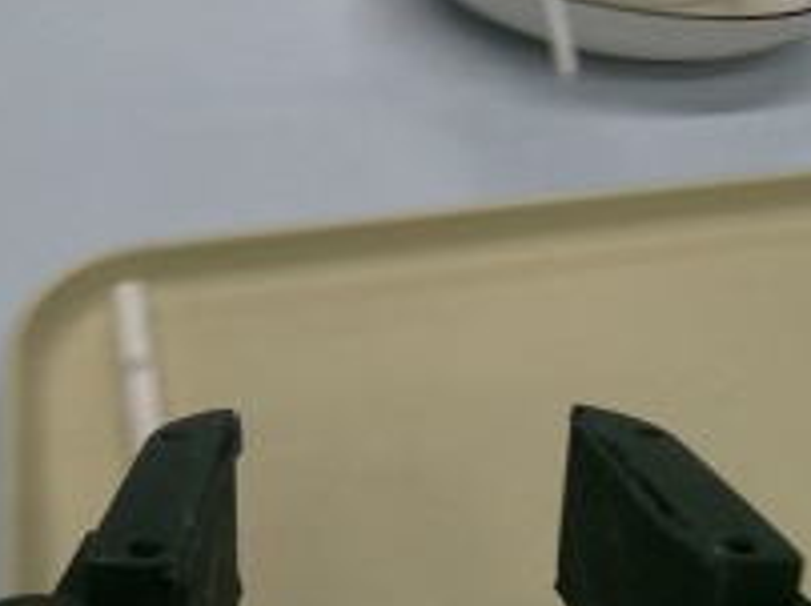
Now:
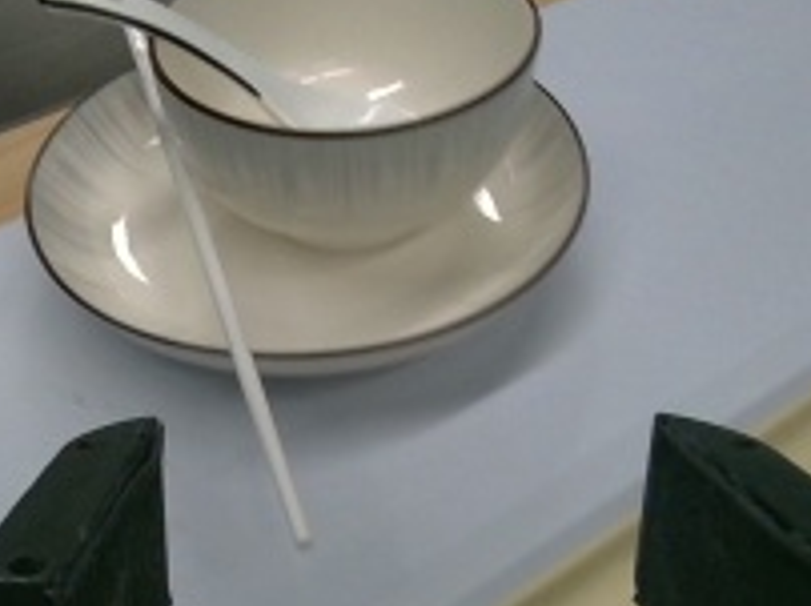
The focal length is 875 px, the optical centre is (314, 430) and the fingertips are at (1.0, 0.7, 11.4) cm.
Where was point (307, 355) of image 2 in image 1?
[604, 4]
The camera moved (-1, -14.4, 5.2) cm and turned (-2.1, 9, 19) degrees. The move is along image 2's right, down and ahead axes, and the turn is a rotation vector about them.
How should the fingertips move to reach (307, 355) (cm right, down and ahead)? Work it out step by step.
Match in image 1: (604, 4)
Lens distortion: small
With the camera's turn undone = (604, 4) rotated by (2.1, -9, -19) degrees = (308, -73)
Shift in y = -73 - 355 = -428 px
Pixels from centre = -73 - 430 = -503 px
Depth = (focal length * move down - pixels from centre * move ahead) / shift = (875 * (-14.4) - (-503) * 5.2) / (-428) = (-12600 - (-2615.6)) / (-428) = -9984.4 / (-428) = 23.3 cm
Right of the camera = (x - centre x) * depth / focal length = (307 - 314) * 23.3 / 875 = -0.2 cm
Down from the camera = (y - centre y) * depth / focal length = (355 - 430) * 23.3 / 875 = -2.0 cm
Offset = (right, down, depth) - fingertips = (-0.2, -2.0, 23.3) - (1.0, 0.7, 11.4) = (-1.2, -2.7, 11.9) cm
If I closed now, would that point be between the fingertips? no
